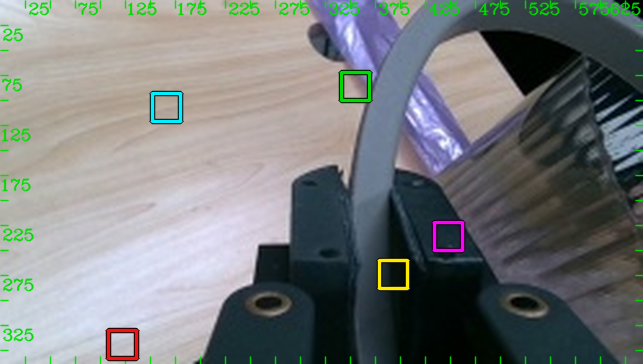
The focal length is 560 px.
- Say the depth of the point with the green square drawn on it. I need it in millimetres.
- Roughly 551mm.
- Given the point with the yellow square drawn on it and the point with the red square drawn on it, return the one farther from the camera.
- That's the point with the red square drawn on it.
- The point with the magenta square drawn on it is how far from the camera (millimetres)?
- Maybe 81mm.
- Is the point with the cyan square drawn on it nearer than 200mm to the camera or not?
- no
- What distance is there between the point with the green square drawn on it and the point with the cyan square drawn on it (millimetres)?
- That's roughly 197mm.
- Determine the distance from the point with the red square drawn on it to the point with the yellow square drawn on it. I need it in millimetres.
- Just about 292mm.
